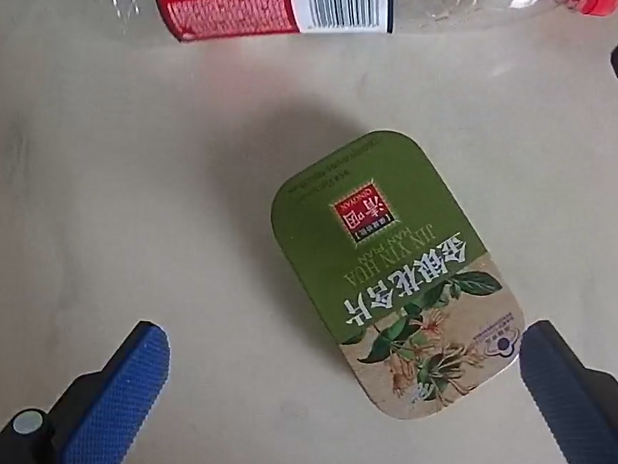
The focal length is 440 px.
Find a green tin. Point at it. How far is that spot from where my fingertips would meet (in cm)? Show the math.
Where the fingertips would meet: at (345, 327), depth ≈ 13.1 cm
Green tin: at (397, 273), depth ≈ 14.5 cm
Ahead = object depth - fingertip depth = 14.5 - 13.1 = 1.4 cm
Right of the fingertips ≈ 1.7 cm
Down from the fingertips ≈ -1.5 cm
Distance = √(ahead² + right² + down²) = √(1.4² + 1.7² + (-1.5)²) = 2.7 cm
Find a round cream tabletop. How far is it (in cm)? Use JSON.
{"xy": [7, 209], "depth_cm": 19.1}
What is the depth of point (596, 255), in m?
0.164
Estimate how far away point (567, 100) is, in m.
0.182
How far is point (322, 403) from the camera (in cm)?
15.9
